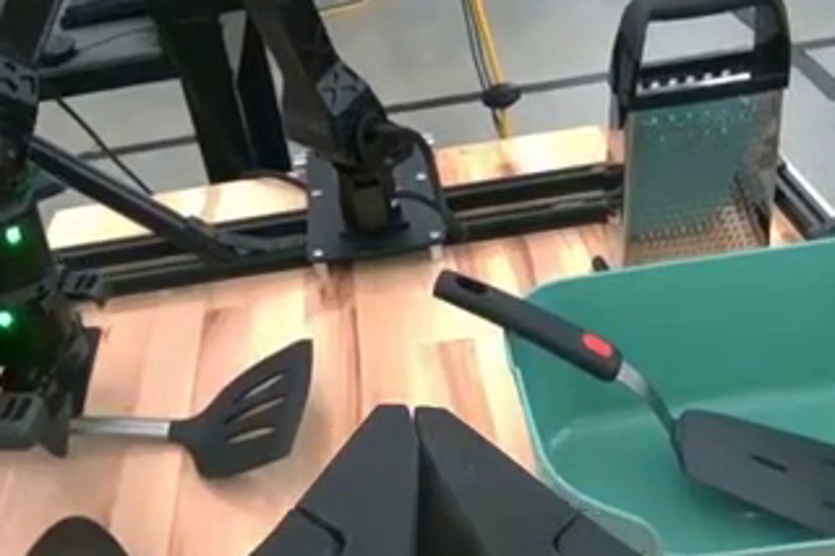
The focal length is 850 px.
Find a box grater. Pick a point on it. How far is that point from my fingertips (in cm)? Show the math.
Where the fingertips would meet: at (425, 442), depth ≈ 10.9 cm
Box grater: at (695, 105), depth ≈ 58.5 cm
Ahead = object depth - fingertip depth = 58.5 - 10.9 = 47.6 cm
Right of the fingertips ≈ 23.4 cm
Down from the fingertips ≈ -15.2 cm
Straight-line distance = √(ahead² + right² + down²) = √(47.6² + 23.4² + (-15.2)²) = 55.2 cm
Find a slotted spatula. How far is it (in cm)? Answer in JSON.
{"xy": [815, 484], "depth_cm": 49.6}
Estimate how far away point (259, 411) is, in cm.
61.5
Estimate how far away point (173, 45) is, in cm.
118.0
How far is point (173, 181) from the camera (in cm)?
281.8
